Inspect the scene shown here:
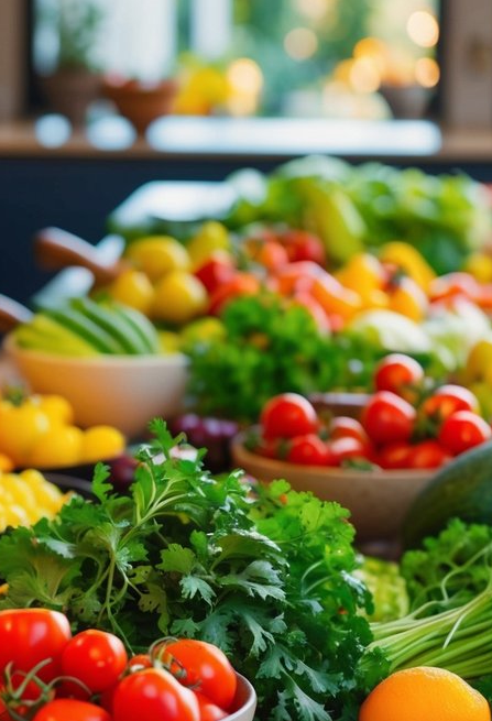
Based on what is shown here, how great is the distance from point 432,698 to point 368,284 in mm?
1842

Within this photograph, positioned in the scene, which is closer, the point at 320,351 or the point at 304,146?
the point at 320,351

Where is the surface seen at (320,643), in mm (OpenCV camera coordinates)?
(61, 232, 1378)

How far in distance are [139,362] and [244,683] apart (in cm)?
119

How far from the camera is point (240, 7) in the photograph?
8.43 m

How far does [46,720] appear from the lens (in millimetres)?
1185

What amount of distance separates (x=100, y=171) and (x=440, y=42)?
1440 mm

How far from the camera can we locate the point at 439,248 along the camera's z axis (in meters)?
3.77

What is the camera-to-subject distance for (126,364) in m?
2.43

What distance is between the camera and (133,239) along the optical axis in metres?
3.61

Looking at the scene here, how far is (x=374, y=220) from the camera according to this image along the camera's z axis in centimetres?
392

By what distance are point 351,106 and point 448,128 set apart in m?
0.54

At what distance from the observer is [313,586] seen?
1382 mm

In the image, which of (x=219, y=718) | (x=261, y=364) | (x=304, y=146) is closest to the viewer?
(x=219, y=718)

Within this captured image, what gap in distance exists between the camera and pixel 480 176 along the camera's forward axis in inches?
230

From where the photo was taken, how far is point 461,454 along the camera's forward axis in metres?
1.98

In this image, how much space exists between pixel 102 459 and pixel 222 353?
35cm

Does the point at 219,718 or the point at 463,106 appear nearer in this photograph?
the point at 219,718

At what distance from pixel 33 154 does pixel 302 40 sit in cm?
261

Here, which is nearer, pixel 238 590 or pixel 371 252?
pixel 238 590

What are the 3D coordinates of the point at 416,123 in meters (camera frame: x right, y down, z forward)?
(0.66, -0.91, 6.44)

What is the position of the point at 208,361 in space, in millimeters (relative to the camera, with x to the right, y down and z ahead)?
(-54, 2, 2402)

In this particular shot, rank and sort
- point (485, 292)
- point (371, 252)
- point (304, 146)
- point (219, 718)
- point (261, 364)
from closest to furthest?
point (219, 718) < point (261, 364) < point (485, 292) < point (371, 252) < point (304, 146)
